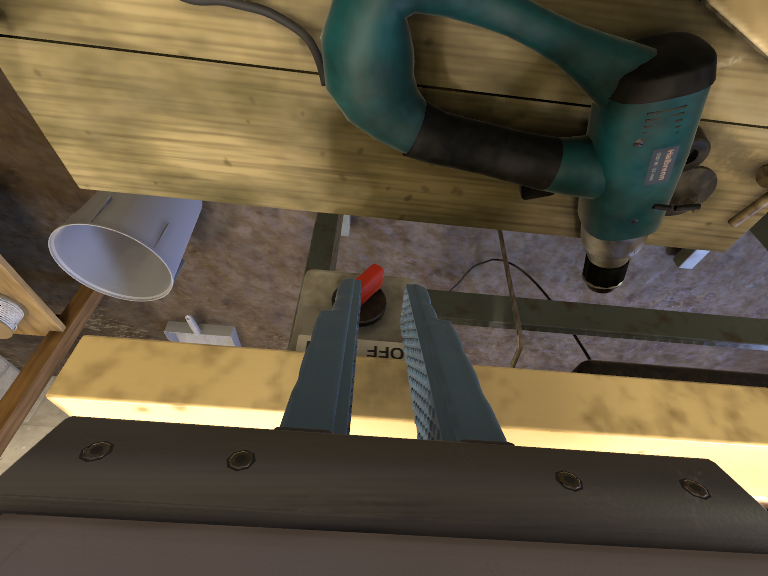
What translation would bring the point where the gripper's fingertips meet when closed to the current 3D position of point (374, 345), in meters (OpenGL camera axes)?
(-0.004, -0.028, -0.031)

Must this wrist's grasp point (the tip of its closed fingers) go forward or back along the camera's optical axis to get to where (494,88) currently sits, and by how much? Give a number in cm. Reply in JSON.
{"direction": "forward", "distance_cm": 9.4}

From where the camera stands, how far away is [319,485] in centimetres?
6.4

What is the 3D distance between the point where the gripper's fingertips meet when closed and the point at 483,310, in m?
0.474

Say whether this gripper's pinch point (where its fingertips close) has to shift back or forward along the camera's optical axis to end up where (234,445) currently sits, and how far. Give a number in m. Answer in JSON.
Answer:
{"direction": "back", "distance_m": 0.138}

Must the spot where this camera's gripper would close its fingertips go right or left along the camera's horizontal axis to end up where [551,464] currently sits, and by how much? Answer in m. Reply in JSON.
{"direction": "right", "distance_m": 0.033}

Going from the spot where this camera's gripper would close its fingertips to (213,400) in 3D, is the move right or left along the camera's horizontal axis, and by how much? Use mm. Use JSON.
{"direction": "left", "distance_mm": 82}

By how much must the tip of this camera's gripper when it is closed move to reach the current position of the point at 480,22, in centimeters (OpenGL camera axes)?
(5.9, 16.7, -2.6)

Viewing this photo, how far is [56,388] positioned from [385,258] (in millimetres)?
1018

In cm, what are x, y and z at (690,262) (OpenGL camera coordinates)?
(85.8, 7.1, -109.1)

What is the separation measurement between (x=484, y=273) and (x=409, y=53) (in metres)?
1.025

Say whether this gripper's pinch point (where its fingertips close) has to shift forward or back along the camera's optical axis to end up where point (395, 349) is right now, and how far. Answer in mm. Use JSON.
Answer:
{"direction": "forward", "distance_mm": 31}

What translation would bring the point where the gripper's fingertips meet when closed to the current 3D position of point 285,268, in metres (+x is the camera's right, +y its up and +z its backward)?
(-0.309, 0.069, -1.021)

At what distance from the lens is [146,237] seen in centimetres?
80.6

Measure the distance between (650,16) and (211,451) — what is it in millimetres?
357

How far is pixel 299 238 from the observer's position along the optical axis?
1.130m

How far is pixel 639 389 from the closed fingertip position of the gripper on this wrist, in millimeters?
155

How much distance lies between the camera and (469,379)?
120mm

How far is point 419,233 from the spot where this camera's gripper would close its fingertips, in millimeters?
915

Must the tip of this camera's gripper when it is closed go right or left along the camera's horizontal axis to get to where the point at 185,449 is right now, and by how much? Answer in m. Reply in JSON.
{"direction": "left", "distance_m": 0.033}
